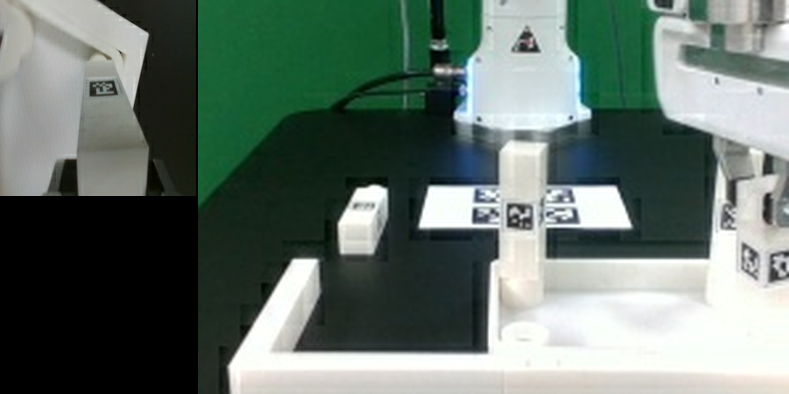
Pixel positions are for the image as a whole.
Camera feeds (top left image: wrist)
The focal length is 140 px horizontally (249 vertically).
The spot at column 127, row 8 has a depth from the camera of 18 cm.
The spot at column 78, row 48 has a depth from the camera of 18 cm.
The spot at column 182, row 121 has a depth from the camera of 21 cm.
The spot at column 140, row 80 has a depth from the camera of 20 cm.
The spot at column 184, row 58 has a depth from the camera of 20 cm.
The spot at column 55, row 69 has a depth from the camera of 19 cm.
